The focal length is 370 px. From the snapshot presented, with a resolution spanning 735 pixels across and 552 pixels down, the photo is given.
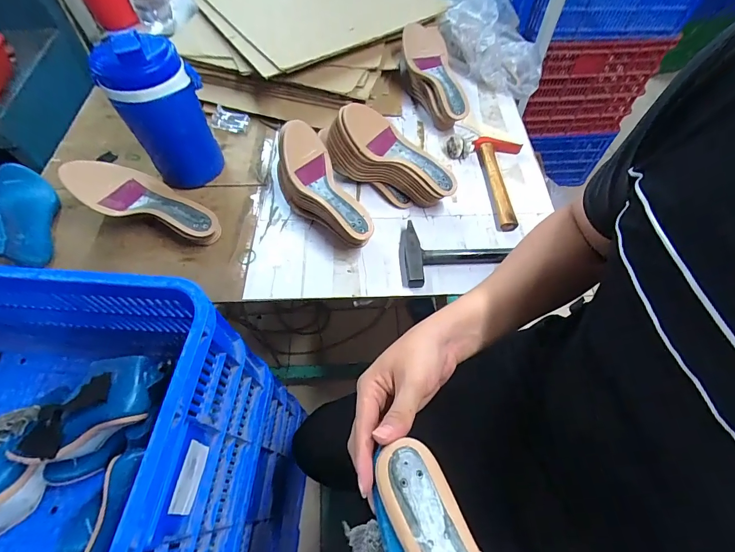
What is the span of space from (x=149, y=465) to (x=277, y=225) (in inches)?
16.50

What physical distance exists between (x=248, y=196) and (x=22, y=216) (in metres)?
0.356

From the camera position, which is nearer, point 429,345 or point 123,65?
point 429,345

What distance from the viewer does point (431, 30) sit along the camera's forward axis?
2.749ft

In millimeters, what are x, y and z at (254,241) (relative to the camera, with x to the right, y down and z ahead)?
(-201, -63, 668)

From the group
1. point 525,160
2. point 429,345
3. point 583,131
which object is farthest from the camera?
point 583,131

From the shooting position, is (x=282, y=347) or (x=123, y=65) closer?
(x=123, y=65)

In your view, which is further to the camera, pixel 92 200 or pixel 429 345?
pixel 92 200

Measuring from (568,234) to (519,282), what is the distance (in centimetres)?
8.0

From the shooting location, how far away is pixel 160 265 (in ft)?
2.176

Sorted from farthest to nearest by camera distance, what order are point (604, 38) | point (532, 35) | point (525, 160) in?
point (604, 38), point (532, 35), point (525, 160)

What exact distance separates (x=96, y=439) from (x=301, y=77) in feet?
2.416

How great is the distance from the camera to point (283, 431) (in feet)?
2.853

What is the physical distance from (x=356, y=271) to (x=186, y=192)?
0.384 m

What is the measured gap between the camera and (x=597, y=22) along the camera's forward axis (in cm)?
114.5

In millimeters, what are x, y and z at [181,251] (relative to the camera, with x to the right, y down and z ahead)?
(-326, -43, 667)

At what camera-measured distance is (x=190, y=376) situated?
0.428m

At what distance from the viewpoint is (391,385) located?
0.346m

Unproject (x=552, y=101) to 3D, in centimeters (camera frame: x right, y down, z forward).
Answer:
(70.9, -66.6, 135.7)

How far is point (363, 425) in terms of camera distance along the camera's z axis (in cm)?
31.6

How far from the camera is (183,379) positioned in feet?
1.366

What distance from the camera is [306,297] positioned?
601mm

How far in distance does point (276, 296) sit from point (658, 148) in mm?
517
